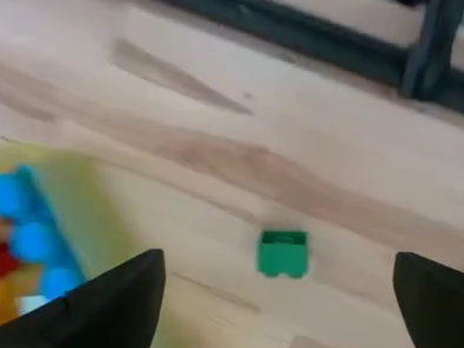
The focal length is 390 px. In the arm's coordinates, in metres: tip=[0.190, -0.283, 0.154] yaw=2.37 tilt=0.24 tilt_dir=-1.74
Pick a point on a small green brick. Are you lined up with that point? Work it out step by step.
Small green brick: at (282, 252)
Spot straight below the gripper: (293, 190)
Error right in the picture ≈ -0.006 m
Error up in the picture ≈ -0.037 m
Picture right, in the arm's axes = (cos(yaw), sin(yaw)) = (cos(2.37), sin(2.37)) = (-0.717, 0.697)
Picture up, in the arm's axes = (-sin(yaw), cos(yaw)) = (-0.697, -0.717)
Move = error right × picture right + error up × picture up = -0.006 × (-0.717, 0.697) + (-0.037) × (-0.697, -0.717) = (0.030, 0.022) m
Goal = tip + move = (0.190, -0.283) + (0.030, 0.022) = (0.220, -0.261) m
Length of the move = √(0.030² + 0.022²) = 0.037 m
Lined up (within 0.02 m)? 0.037 ≥ 0.02, so no
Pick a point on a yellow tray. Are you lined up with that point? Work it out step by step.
Yellow tray: at (91, 193)
Spot straight below the gripper: (293, 190)
Error right in the picture ≈ -0.150 m
Error up in the picture ≈ -0.006 m
Picture right, in the arm's axes = (cos(yaw), sin(yaw)) = (cos(2.37), sin(2.37)) = (-0.717, 0.697)
Picture up, in the arm's axes = (-sin(yaw), cos(yaw)) = (-0.697, -0.717)
Move = error right × picture right + error up × picture up = -0.150 × (-0.717, 0.697) + (-0.006) × (-0.697, -0.717) = (0.112, -0.100) m
Goal = tip + move = (0.190, -0.283) + (0.112, -0.100) = (0.302, -0.383) m
Length of the move = √(0.112² + (-0.100)²) = 0.150 m
Lined up (within 0.02 m)? 0.150 ≥ 0.02, so no
